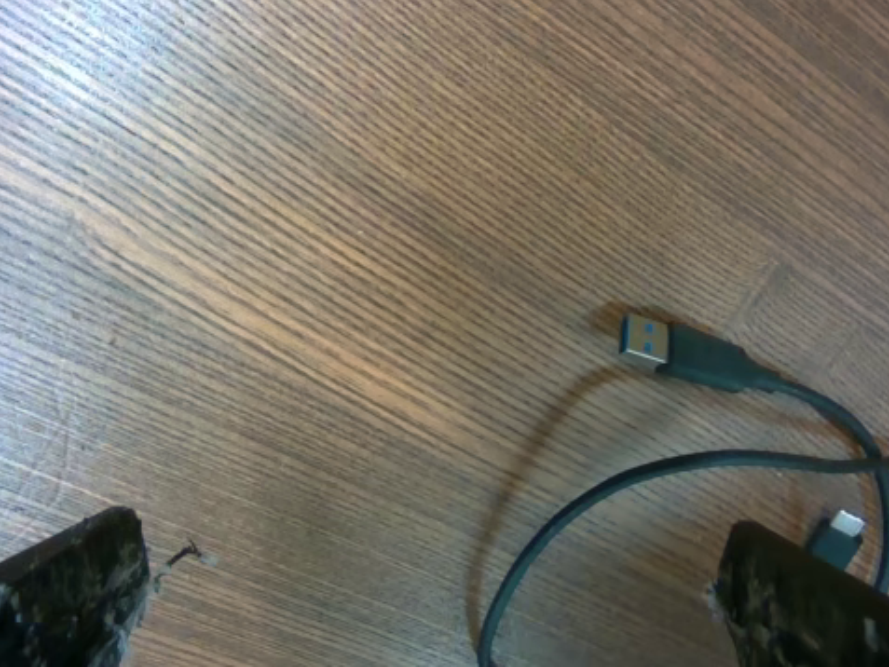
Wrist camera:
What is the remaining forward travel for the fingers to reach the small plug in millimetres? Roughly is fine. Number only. 80
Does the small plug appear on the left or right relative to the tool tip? right
